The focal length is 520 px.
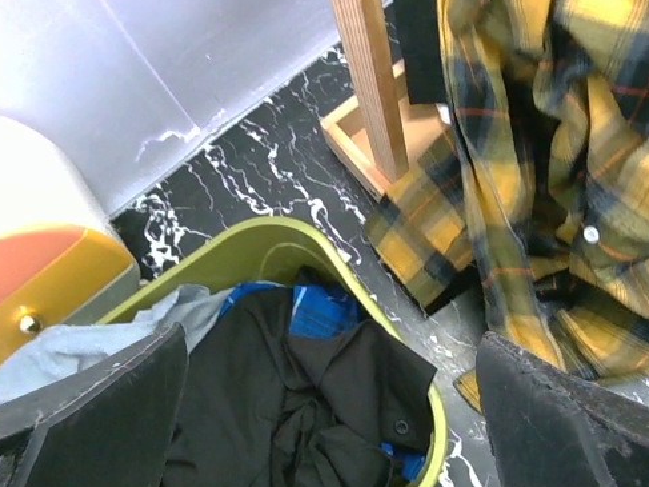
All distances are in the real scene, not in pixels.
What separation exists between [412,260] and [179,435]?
0.892 feet

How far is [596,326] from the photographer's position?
1.394 feet

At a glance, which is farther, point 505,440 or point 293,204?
point 293,204

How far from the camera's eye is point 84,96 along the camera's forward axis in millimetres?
599

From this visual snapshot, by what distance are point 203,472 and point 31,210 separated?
0.279m

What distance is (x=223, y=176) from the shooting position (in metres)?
0.699

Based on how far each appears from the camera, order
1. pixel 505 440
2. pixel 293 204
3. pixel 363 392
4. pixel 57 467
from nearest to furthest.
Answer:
pixel 57 467 < pixel 505 440 < pixel 363 392 < pixel 293 204

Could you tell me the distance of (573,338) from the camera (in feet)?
1.415

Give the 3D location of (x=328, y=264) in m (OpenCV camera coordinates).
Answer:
(0.004, 0.020, 0.490)

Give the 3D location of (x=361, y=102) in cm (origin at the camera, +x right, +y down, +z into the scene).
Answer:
(3.4, -12.6, 47.6)

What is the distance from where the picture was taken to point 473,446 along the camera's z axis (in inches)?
20.29

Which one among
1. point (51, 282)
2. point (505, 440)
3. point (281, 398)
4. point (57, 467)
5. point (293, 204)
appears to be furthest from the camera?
point (293, 204)

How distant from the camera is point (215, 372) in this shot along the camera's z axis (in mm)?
468

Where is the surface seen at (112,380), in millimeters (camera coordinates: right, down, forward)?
(-41, 27, 100)

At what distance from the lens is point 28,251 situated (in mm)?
470

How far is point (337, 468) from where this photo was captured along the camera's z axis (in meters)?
0.413

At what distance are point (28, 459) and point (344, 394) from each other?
35.9 centimetres

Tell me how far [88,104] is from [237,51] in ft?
0.631

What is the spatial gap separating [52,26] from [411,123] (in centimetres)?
40.3

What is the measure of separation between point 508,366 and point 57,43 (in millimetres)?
575

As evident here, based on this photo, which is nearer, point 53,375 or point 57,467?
point 57,467

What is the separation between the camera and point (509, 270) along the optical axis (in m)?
0.383

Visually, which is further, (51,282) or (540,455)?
(51,282)
